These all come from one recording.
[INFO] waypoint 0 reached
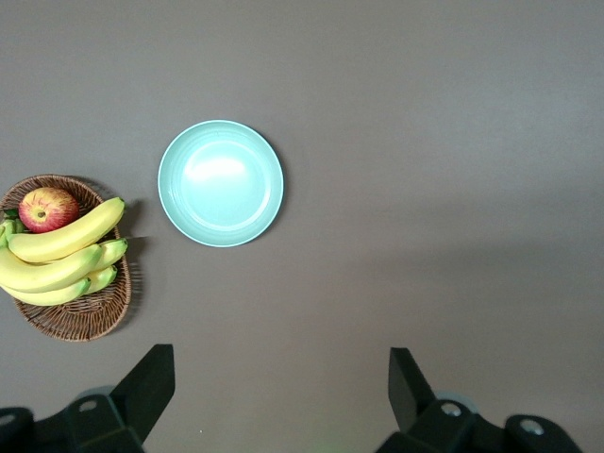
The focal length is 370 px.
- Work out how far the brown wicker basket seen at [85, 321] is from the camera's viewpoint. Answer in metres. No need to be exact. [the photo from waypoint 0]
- 0.62 m
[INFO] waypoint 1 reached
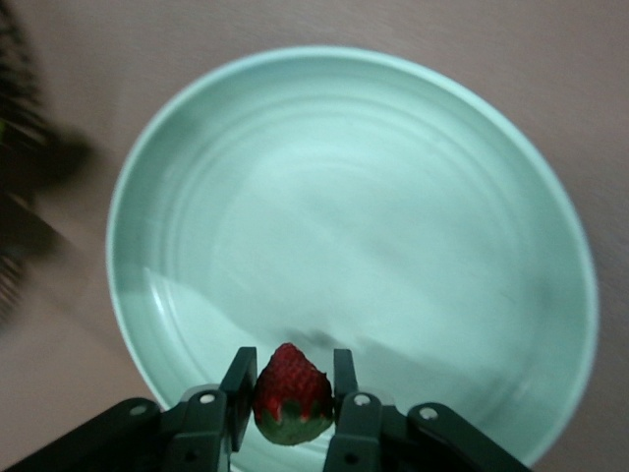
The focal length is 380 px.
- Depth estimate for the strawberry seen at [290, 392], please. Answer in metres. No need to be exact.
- 0.13 m
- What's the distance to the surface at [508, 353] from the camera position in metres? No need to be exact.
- 0.15 m
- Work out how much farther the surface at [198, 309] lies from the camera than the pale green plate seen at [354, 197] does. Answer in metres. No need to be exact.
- 0.04 m
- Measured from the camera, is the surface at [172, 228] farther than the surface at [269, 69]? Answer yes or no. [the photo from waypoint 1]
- Yes
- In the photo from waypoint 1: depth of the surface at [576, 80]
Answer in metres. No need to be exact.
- 0.13 m
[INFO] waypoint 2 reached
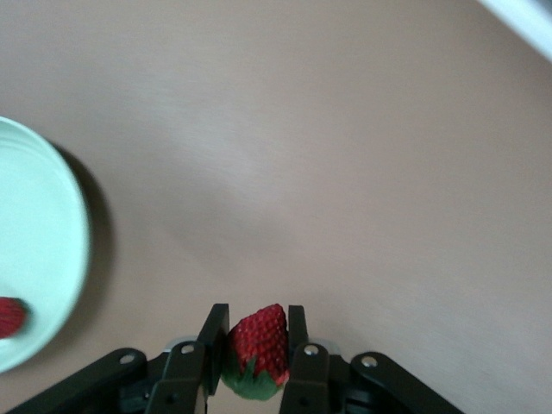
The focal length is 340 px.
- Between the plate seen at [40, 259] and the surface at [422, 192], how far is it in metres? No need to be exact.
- 0.30 m
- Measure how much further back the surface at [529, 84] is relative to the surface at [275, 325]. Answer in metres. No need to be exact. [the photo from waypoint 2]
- 0.10 m
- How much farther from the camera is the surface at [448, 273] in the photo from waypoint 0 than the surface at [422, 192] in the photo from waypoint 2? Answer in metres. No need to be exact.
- 0.37 m
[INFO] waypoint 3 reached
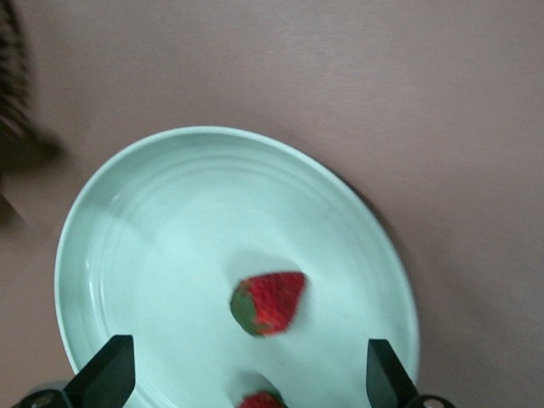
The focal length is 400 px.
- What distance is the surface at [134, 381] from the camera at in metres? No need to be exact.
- 0.15 m
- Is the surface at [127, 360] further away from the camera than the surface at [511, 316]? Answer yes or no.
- No
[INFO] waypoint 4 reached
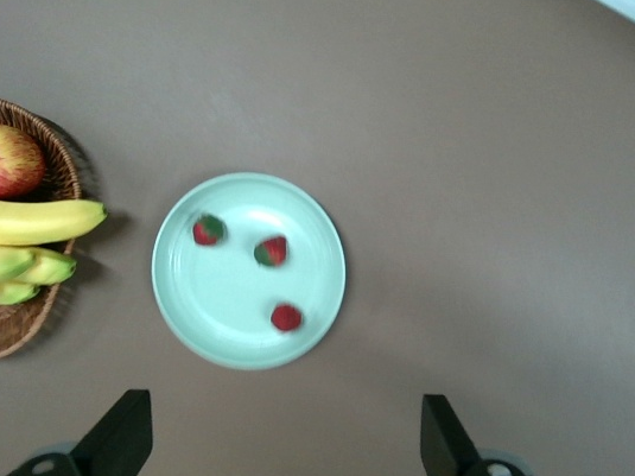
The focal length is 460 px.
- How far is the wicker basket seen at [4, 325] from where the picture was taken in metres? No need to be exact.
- 0.49 m
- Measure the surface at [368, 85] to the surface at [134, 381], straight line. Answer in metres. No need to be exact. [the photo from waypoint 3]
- 0.16 m
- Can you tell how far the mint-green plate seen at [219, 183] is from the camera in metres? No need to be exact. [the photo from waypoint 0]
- 0.59 m
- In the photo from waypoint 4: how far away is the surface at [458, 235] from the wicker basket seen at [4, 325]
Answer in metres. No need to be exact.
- 0.50 m
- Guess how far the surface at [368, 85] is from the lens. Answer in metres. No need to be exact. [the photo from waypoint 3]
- 0.19 m
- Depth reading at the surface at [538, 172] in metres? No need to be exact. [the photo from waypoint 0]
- 0.59 m
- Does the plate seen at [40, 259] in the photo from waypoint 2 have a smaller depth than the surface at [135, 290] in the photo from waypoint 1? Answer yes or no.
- No
